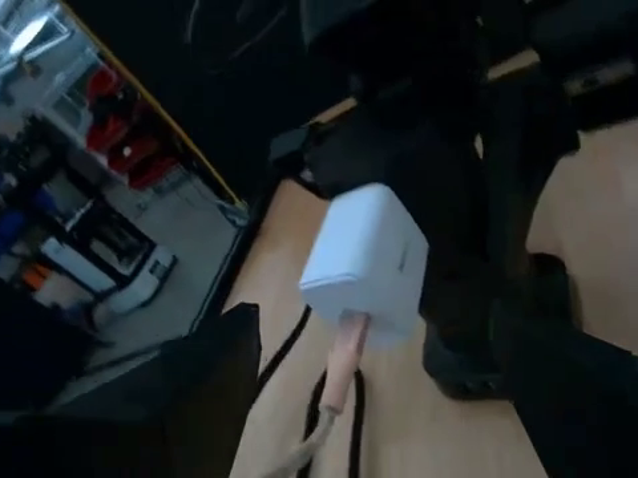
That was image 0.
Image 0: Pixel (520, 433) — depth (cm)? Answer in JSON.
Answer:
{"value_cm": 20.3}
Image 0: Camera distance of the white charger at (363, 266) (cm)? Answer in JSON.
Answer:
{"value_cm": 13.6}
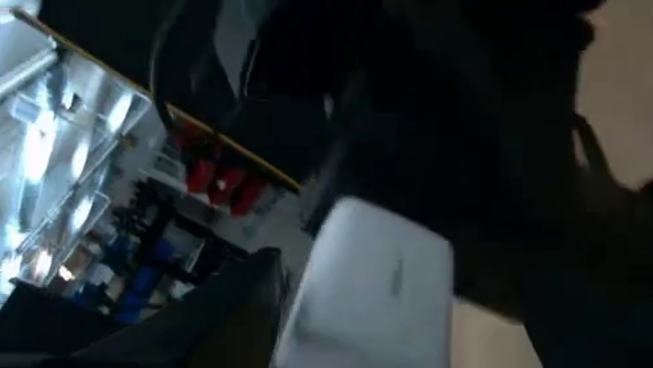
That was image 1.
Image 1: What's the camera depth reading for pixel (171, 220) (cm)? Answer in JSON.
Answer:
{"value_cm": 321.7}
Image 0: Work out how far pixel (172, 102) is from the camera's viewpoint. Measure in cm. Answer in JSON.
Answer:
{"value_cm": 135.3}
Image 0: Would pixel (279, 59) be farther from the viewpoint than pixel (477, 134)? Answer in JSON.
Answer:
{"value": true}
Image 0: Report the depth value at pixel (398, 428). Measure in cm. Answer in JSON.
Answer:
{"value_cm": 24.7}
